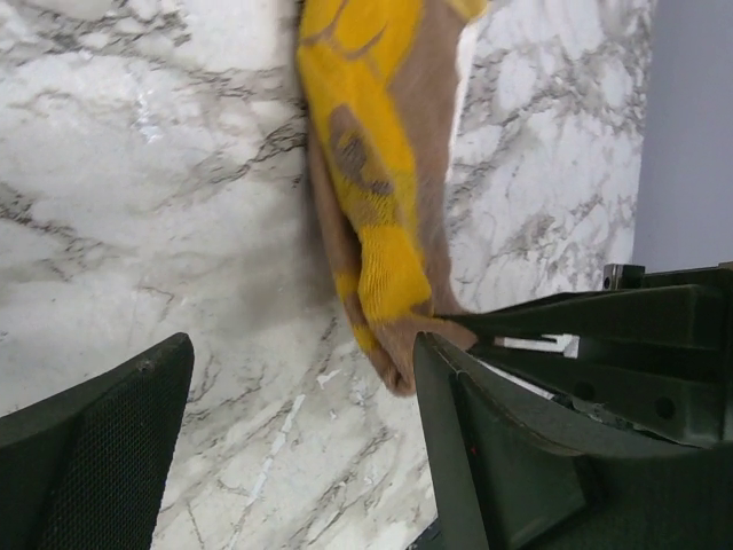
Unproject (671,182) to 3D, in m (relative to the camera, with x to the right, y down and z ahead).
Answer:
(0.421, -0.127, 0.720)

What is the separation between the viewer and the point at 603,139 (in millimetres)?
575

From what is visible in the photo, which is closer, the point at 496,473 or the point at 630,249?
the point at 496,473

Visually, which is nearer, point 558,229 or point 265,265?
point 265,265

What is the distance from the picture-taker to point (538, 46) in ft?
1.388

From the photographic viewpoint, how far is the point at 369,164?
0.734 ft

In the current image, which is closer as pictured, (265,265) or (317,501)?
(265,265)

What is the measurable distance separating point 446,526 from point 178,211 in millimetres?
151

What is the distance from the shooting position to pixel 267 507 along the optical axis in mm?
259

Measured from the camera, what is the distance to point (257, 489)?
0.252 meters

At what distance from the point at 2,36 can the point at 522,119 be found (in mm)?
368

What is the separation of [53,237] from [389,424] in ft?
0.795

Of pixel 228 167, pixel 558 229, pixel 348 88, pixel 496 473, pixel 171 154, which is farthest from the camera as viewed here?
pixel 558 229

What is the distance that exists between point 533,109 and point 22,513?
447 millimetres

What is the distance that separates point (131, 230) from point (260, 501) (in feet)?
0.516

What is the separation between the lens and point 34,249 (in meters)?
0.159

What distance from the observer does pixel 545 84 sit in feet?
1.448

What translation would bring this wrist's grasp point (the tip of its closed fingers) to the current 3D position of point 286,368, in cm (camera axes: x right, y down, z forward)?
(-2.2, 2.8, 10.8)

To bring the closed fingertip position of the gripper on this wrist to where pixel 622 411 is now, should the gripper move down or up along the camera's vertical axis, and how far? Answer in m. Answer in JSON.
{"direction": "down", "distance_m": 0.031}

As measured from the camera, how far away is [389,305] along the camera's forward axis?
0.216 metres

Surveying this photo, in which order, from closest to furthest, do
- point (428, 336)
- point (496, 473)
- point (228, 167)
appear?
point (496, 473), point (428, 336), point (228, 167)

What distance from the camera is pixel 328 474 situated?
0.295 metres

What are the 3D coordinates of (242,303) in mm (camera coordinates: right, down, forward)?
(-58, 13, 228)

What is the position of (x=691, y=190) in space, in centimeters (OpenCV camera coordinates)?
(44.1, -11.5, 71.1)

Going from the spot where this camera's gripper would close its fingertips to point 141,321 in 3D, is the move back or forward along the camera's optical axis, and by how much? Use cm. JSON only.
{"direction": "forward", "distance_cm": 4.4}

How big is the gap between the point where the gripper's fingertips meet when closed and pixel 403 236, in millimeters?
92

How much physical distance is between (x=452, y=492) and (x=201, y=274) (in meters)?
0.143
